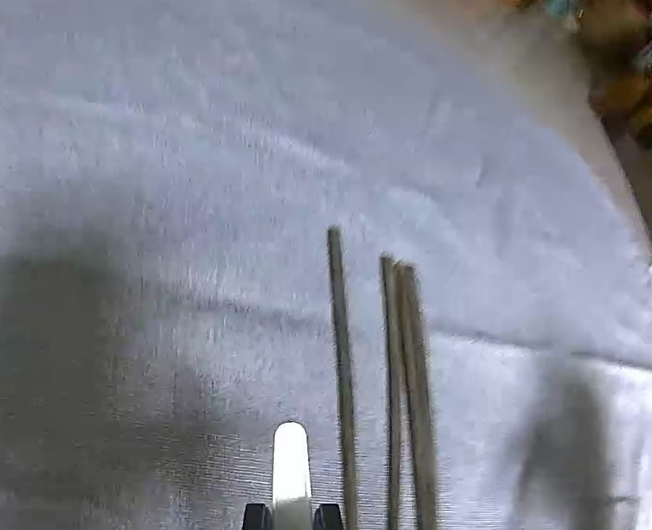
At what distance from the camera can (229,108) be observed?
296 mm

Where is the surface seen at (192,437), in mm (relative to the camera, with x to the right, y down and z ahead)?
(-55, 70, 187)

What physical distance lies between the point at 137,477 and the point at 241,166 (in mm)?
177

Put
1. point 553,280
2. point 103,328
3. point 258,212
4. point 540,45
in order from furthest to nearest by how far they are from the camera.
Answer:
point 540,45 > point 553,280 > point 258,212 > point 103,328

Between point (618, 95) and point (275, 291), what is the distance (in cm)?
328.3

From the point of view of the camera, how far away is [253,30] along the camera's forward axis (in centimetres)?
35.8

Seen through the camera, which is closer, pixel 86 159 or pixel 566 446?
pixel 86 159

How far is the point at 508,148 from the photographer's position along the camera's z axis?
0.439m

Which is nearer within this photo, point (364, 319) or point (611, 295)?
point (364, 319)

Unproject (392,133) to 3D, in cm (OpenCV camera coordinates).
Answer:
(5.0, -10.1, 35.7)

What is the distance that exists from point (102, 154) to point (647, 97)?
10.737ft

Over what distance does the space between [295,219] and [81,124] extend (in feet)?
0.438

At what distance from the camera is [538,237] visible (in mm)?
383

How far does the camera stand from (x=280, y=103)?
31.9 centimetres

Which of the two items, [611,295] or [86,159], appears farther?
[611,295]

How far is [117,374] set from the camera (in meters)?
0.186

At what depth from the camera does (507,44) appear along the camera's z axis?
2.523 metres

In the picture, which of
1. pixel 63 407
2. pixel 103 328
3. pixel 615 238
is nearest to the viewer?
pixel 63 407

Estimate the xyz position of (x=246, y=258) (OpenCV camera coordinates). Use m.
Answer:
(-0.039, -0.004, 0.243)

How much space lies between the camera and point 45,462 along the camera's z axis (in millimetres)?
155

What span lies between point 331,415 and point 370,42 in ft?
1.157

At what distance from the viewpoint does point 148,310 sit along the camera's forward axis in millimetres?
207

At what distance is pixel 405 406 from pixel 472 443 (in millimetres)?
49
